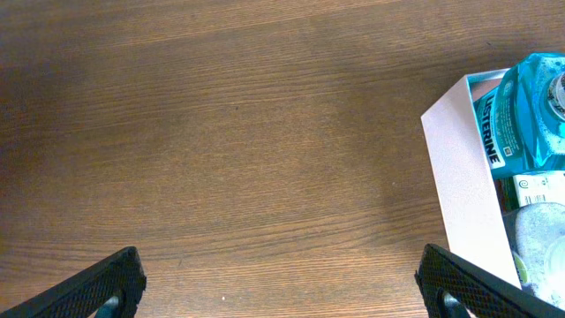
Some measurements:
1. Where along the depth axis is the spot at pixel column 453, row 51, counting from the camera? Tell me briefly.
About 32.3 cm.
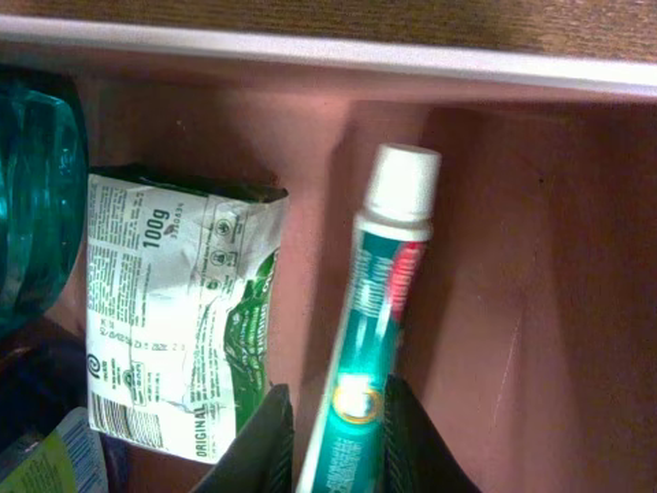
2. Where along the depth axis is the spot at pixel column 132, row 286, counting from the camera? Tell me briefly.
About 12.5 cm.
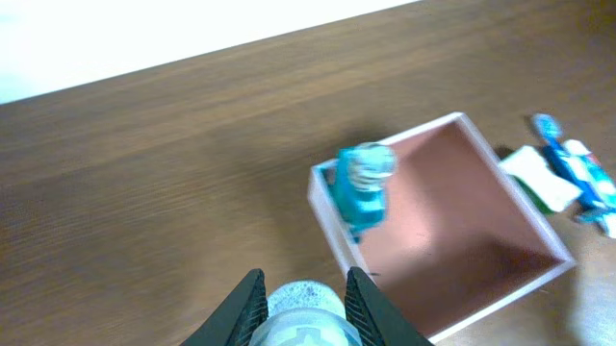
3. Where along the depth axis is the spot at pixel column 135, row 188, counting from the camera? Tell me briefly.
About 40.9 cm.
